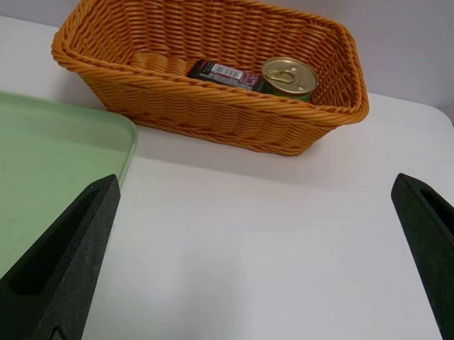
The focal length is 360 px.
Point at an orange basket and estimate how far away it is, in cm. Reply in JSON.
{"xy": [130, 43], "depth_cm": 44.2}
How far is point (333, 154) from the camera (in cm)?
41.6
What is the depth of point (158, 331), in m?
0.263
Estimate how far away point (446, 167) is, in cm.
43.8
